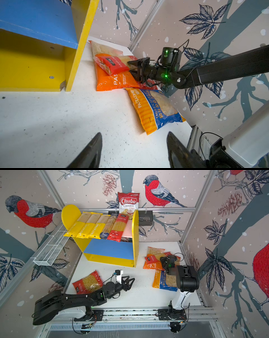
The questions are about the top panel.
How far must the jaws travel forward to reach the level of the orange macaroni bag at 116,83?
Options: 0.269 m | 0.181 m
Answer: 0.269 m
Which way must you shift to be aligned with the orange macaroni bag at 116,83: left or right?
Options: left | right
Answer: left
